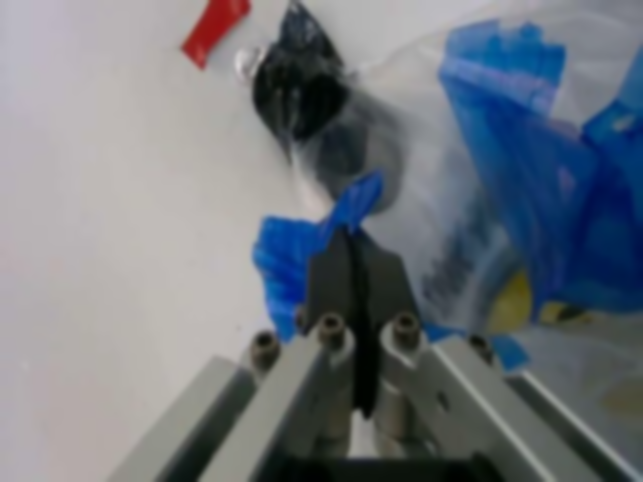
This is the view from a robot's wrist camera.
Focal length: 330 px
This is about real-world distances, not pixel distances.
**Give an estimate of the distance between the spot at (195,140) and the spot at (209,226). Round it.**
about 5 cm

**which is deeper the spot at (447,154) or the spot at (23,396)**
the spot at (23,396)

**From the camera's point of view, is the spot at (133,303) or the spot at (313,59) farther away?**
the spot at (133,303)

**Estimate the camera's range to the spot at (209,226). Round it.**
about 25 cm

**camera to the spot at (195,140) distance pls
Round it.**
about 26 cm

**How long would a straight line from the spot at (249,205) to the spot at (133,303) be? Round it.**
about 11 cm

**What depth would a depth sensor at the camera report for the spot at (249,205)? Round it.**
about 25 cm

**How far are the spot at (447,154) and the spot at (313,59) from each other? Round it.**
about 10 cm

